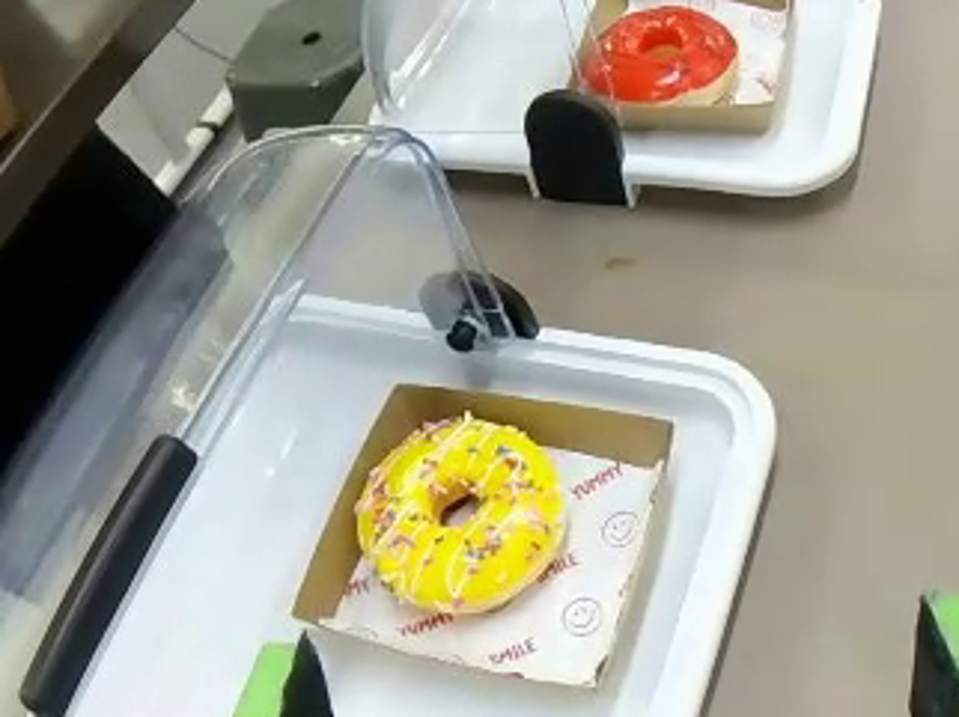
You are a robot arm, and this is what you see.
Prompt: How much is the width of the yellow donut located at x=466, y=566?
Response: 8.9 cm

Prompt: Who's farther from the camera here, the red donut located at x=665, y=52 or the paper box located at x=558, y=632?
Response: The red donut

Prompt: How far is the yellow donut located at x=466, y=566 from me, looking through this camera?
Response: 44.5 cm

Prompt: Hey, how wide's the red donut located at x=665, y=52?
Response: 8.9 cm

